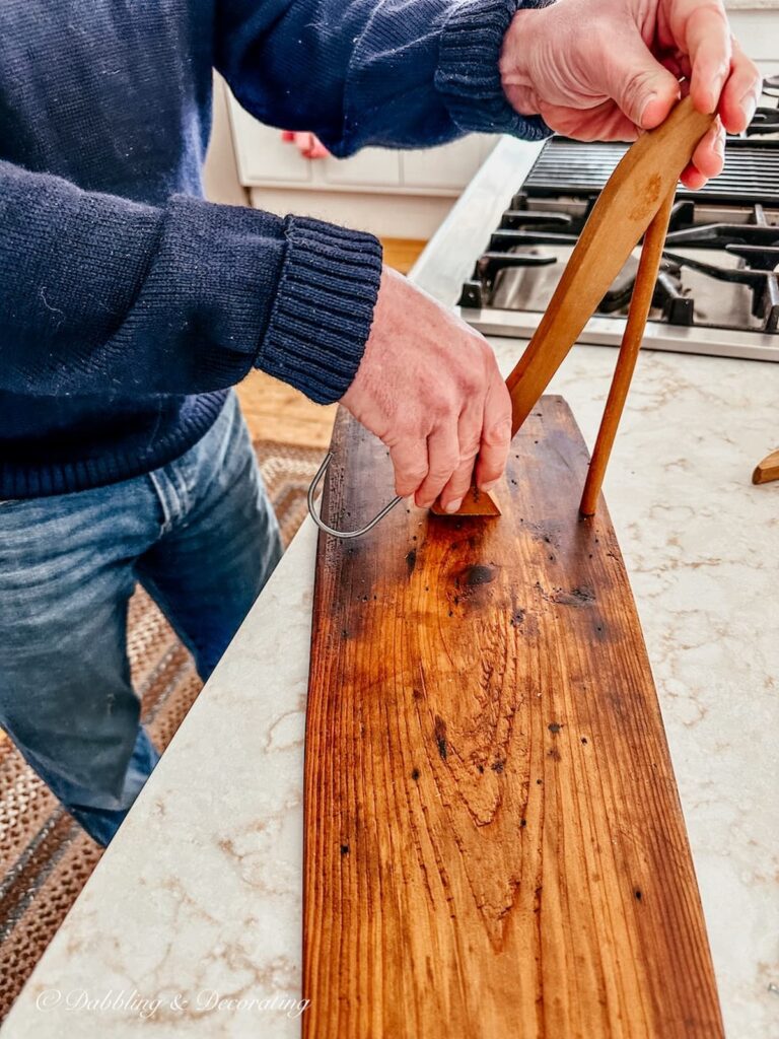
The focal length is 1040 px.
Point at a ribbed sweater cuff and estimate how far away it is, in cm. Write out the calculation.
Pixel: (322, 307)
Endpoints: (307, 395), (337, 226)
Apparent size = √((337 − 307)² + (395 − 226)²) = 172 px
Physical size ≈ 10.5 cm
Distance from the camera = focal length × physical size / apparent size = 1040 × 10.5 / 172 = 63.5 cm
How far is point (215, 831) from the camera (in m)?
0.610
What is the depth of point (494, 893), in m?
0.563
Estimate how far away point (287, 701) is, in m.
0.682
